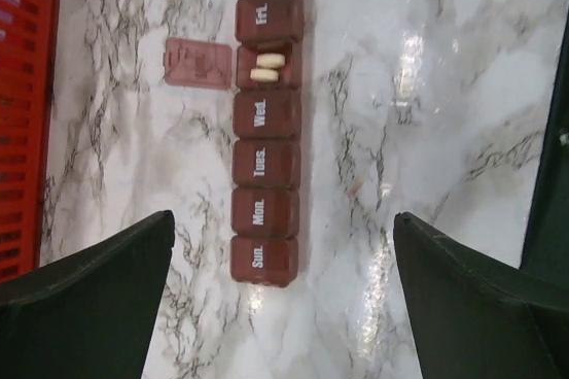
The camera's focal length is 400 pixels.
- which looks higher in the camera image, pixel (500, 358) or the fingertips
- The fingertips.
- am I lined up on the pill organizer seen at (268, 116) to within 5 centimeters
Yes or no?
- Yes.
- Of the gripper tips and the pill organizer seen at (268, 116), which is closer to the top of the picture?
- The pill organizer seen at (268, 116).
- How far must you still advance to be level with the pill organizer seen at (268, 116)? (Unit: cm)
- 9.3 centimeters.
